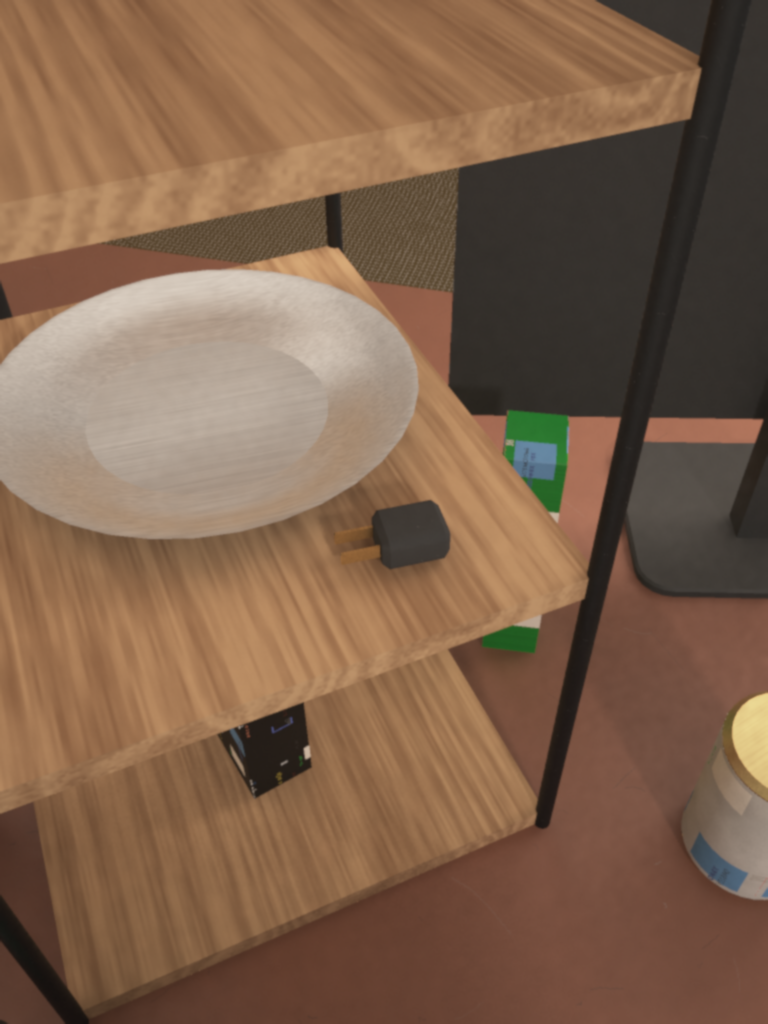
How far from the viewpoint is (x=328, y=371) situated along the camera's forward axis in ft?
1.681

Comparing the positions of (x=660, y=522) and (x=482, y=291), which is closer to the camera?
(x=482, y=291)

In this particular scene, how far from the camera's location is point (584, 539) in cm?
74.5

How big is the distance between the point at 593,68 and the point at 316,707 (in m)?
0.452

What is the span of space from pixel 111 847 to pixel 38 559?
219 mm

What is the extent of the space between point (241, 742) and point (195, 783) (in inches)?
2.97

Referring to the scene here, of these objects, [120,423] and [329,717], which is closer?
[120,423]

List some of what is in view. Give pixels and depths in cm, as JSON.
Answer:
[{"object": "plug", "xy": [401, 536], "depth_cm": 40.7}]

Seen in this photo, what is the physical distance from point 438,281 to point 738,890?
2.266 m

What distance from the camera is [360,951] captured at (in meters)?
0.524

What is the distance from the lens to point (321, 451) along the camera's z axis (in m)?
0.465

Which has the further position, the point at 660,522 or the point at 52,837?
the point at 660,522

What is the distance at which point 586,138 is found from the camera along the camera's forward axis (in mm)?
260

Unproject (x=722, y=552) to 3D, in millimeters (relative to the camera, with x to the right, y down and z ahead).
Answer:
(260, 31, 721)

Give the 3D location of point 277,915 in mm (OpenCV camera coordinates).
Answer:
(-60, 226, 525)

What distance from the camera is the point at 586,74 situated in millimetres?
258

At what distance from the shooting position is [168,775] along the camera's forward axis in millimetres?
587

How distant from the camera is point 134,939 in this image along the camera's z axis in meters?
0.516
